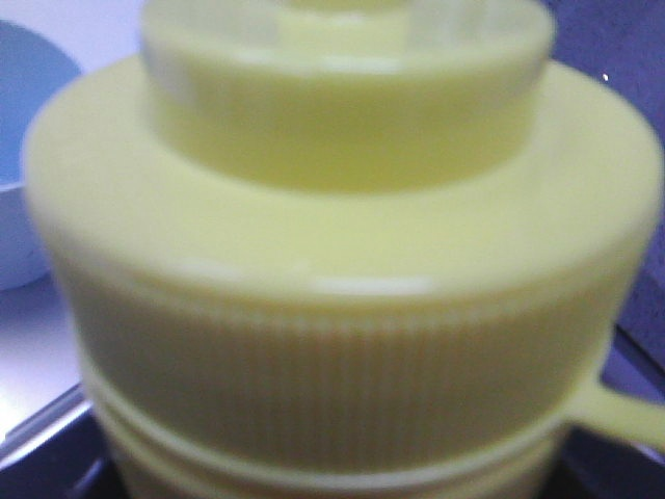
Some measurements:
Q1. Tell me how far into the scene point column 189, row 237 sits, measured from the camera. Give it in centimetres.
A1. 9.9cm.

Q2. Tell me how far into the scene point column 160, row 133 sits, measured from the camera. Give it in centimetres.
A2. 12.9cm.

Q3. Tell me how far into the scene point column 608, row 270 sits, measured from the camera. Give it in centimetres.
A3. 19.2cm.

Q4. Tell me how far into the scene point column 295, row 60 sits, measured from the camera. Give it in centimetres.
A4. 13.2cm.

